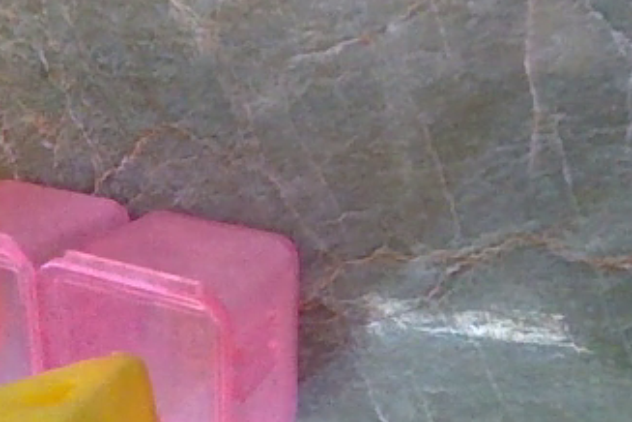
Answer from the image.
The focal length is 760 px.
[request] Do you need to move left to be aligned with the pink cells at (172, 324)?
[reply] Yes.
